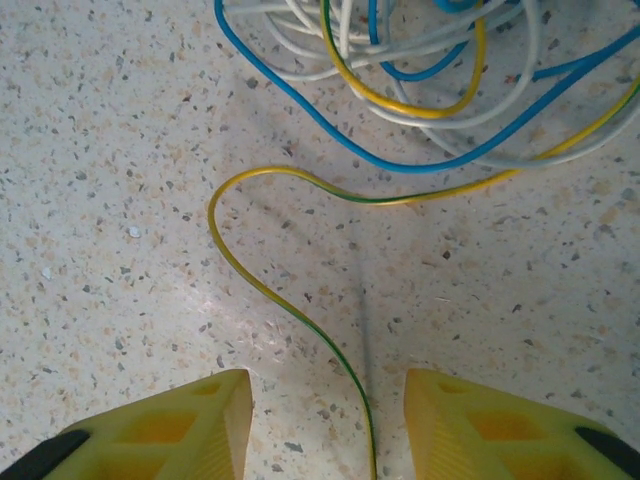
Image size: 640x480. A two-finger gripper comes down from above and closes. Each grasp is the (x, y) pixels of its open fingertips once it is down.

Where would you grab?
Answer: [[297, 366], [377, 312]]

